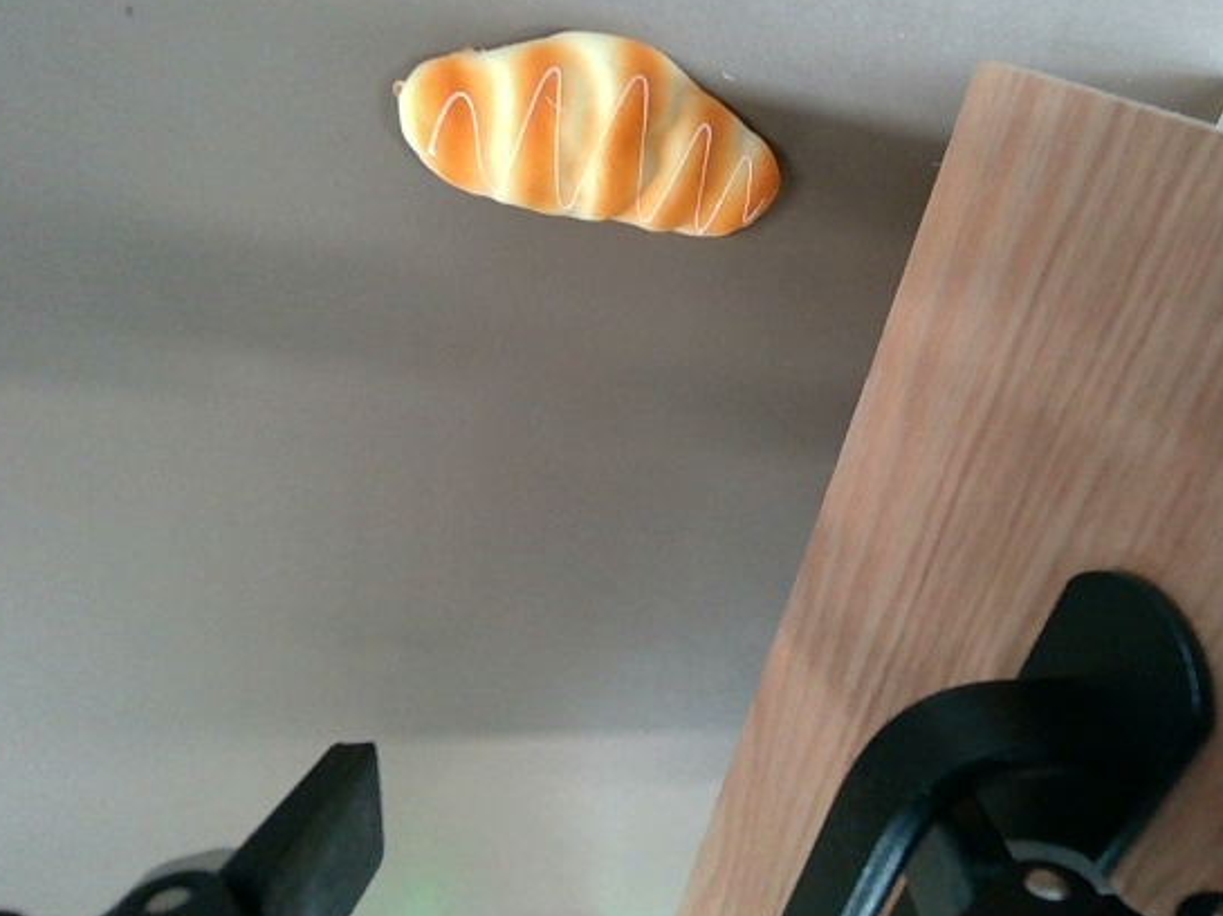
Q: In this image, is the orange striped bread roll at [582, 126] narrower than 10cm?
A: Yep
